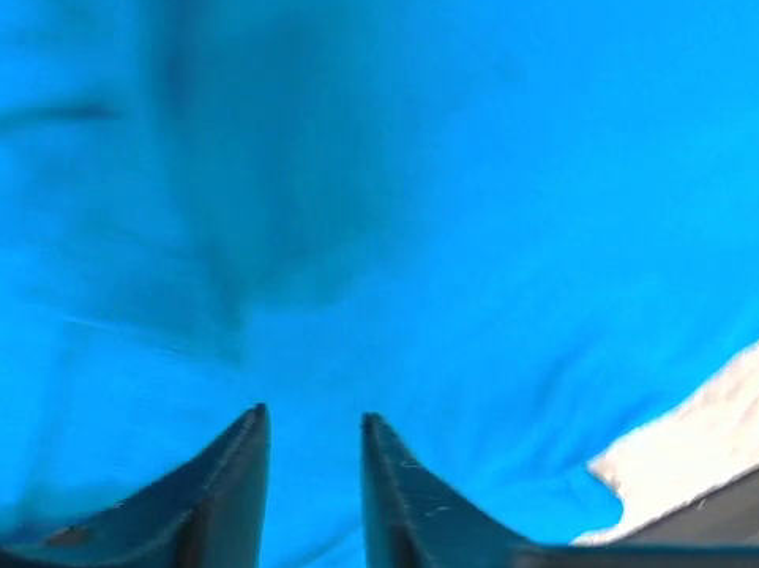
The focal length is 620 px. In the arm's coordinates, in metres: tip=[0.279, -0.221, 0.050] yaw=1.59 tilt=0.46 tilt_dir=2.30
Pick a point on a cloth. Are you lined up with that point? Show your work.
Cloth: at (478, 205)
Where the gripper would land: (272, 341)
Gap right in the image ≈ 0.062 m
Gap up in the image ≈ 0.035 m
Image right, in the arm's axes = (cos(yaw), sin(yaw)) = (cos(1.59), sin(1.59)) = (-0.019, 1.000)
Image up, in the arm's axes = (-sin(yaw), cos(yaw)) = (-1.000, -0.019)
Move = gap right · image right + gap up · image up = 0.062 · (-0.019, 1.000) + 0.035 · (-1.000, -0.019) = (-0.036, 0.061) m
Goal = tip + move = (0.279, -0.221) + (-0.036, 0.061) = (0.243, -0.160) m
Distance to move = √((-0.036)² + 0.061²) = 0.071 m
Lined up (within 0.02 m)? 0.071 ≥ 0.02, so no
